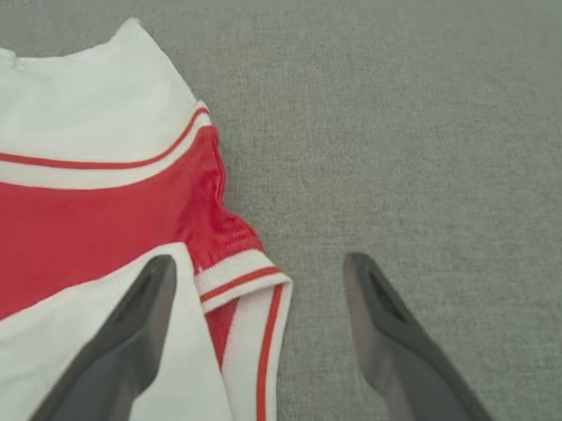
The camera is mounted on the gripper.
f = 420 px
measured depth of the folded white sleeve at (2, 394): 15.0 cm
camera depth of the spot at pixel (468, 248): 19.5 cm
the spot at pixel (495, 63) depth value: 27.1 cm
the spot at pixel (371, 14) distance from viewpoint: 29.6 cm
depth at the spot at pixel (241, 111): 23.5 cm
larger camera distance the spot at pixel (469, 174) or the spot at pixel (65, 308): the spot at pixel (469, 174)
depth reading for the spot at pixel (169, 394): 14.9 cm
